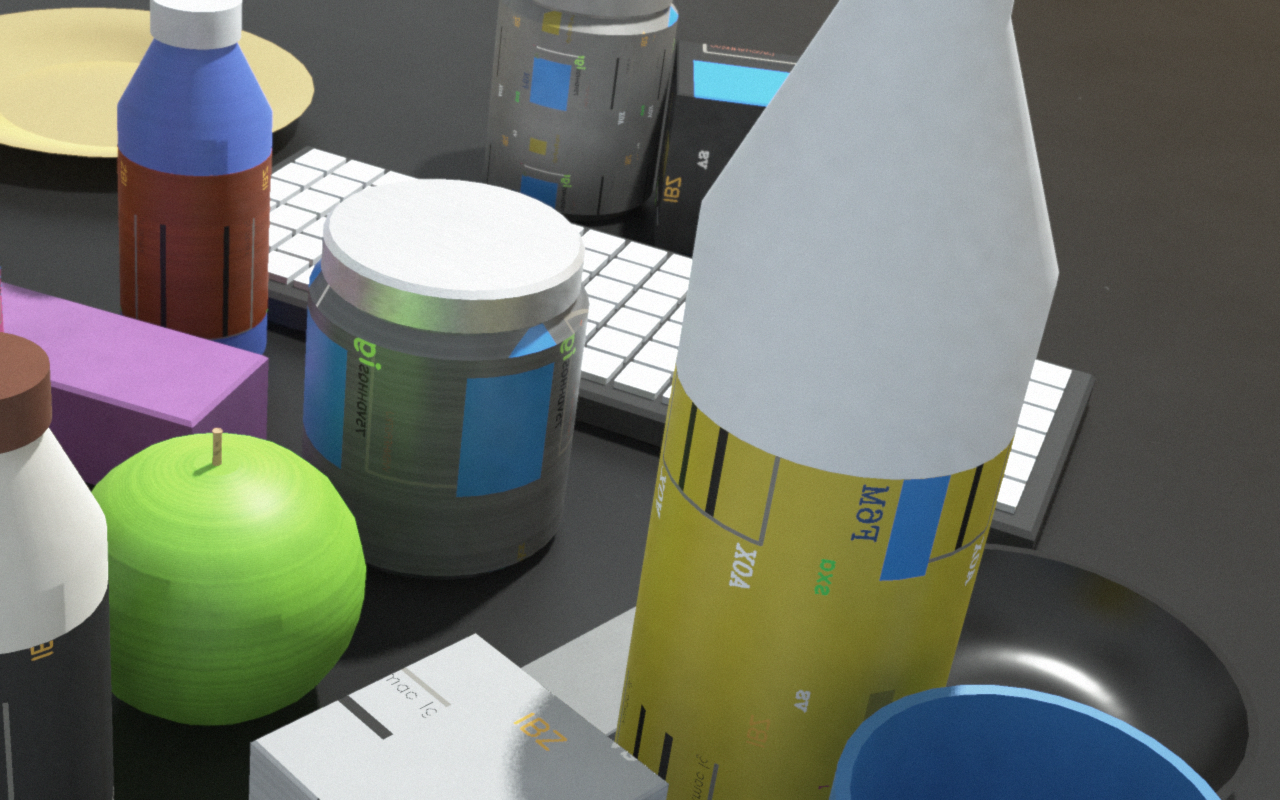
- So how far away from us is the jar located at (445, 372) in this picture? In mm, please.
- 520 millimeters
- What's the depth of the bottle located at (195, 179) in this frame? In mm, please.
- 611 millimeters
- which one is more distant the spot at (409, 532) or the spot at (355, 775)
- the spot at (409, 532)
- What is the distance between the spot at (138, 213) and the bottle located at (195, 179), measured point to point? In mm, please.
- 27 millimeters
